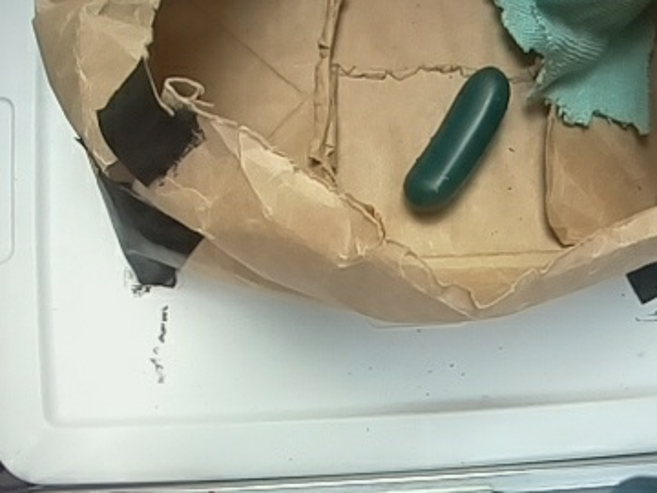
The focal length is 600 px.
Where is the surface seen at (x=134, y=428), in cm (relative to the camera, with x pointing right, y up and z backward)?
(-9.1, -8.3, -27.3)

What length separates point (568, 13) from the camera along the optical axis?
0.25m

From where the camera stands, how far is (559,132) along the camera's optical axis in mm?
282

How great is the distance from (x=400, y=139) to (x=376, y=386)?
0.384 ft

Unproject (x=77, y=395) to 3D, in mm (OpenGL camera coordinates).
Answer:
(-118, -69, -277)

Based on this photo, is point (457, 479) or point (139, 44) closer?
point (139, 44)

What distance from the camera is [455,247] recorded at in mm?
282

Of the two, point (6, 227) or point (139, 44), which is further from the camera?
point (6, 227)

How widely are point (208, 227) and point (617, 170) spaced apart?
0.20 metres

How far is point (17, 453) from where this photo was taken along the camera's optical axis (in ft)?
0.89

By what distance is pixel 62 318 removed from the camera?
0.28 m

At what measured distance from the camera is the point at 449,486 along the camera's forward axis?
0.26 m

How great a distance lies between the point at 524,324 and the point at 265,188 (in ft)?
0.52

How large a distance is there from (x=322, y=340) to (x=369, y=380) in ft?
0.09

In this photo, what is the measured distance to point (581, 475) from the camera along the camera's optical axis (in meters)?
0.26

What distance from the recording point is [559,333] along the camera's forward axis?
27.1cm

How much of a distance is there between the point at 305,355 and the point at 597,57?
0.643ft

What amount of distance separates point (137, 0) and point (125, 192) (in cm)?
6.1

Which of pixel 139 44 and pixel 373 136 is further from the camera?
pixel 373 136

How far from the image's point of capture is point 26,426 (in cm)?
27.4

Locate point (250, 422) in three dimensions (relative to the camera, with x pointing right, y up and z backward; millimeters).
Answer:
(-36, -80, -271)
